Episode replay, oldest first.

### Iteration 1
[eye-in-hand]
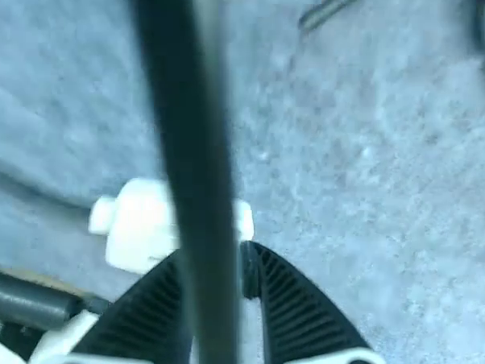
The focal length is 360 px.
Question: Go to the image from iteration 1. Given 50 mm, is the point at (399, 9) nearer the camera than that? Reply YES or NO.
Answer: NO


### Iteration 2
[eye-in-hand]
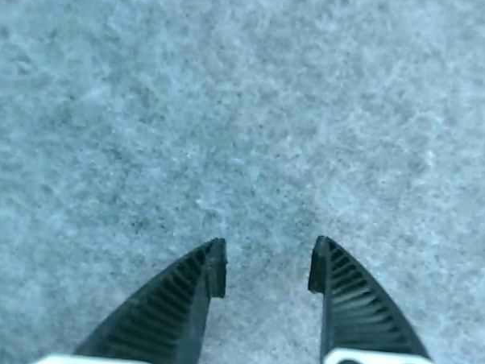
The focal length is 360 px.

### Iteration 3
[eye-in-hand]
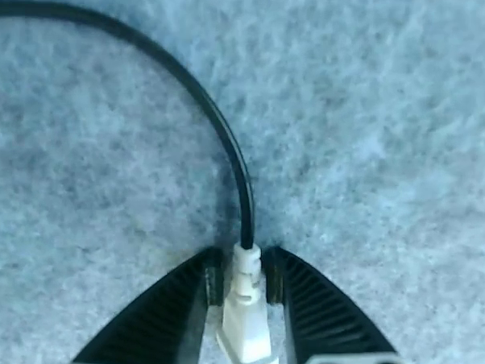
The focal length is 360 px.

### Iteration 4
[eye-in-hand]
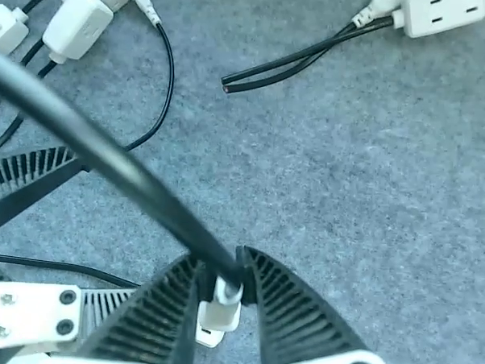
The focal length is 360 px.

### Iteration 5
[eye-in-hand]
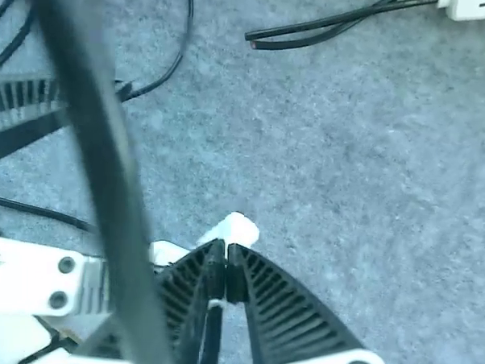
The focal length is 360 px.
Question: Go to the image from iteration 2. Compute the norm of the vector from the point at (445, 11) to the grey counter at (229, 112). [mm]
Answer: around 85 mm

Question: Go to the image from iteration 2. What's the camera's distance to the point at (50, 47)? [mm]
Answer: around 123 mm

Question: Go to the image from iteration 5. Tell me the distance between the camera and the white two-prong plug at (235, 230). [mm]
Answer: around 126 mm

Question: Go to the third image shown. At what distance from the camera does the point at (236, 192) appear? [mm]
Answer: around 119 mm

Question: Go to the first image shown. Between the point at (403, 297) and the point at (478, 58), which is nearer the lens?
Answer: the point at (478, 58)

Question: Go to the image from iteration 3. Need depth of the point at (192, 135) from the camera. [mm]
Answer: around 111 mm

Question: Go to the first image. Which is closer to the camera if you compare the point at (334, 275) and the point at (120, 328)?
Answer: the point at (120, 328)

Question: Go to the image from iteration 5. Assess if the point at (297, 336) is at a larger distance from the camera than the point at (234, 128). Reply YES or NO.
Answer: NO

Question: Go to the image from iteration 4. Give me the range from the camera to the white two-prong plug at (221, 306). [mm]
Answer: around 121 mm

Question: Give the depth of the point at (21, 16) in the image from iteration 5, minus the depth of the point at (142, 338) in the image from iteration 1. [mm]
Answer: 195 mm

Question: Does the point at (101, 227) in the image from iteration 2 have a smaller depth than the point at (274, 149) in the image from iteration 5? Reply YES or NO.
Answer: YES

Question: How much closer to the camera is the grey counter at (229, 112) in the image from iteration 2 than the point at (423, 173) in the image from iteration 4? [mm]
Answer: 119 mm

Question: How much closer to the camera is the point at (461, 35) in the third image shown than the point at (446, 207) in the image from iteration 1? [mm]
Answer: 31 mm

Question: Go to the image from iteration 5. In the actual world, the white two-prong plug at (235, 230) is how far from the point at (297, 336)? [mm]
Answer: around 48 mm

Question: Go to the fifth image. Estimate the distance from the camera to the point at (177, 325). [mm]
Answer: around 89 mm

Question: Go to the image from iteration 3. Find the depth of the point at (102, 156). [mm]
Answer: around 113 mm

